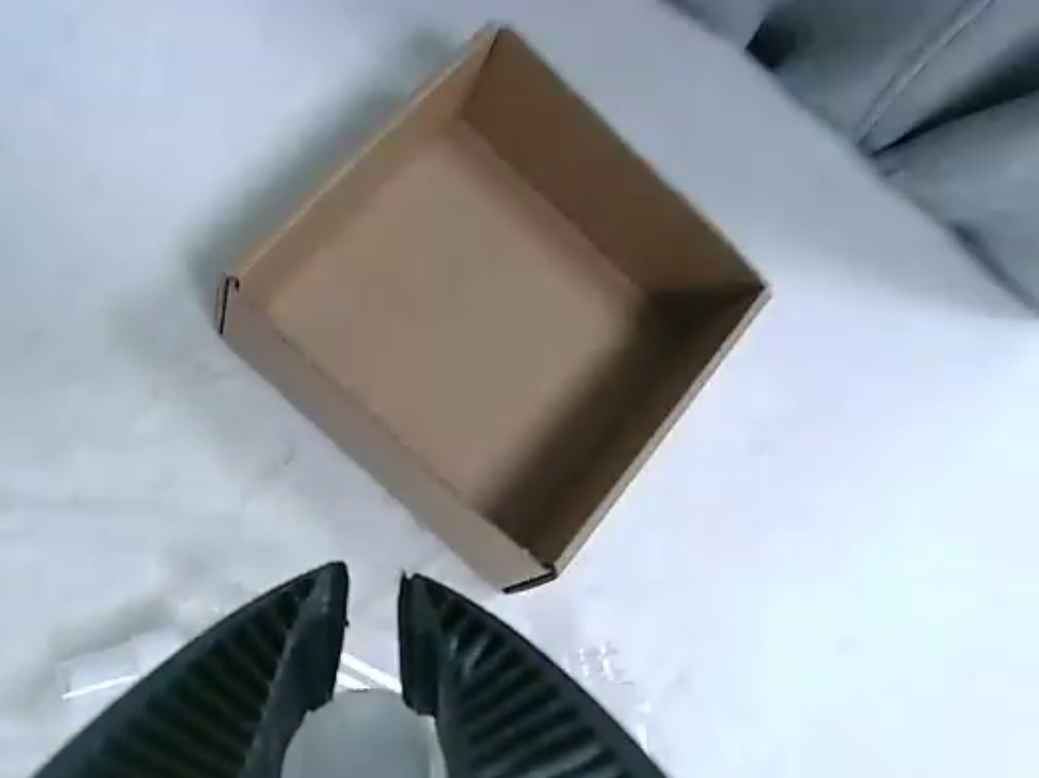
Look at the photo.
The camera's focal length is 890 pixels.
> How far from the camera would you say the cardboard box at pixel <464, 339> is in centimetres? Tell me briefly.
Close to 37.4 cm.
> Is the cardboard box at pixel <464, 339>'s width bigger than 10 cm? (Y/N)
Y.
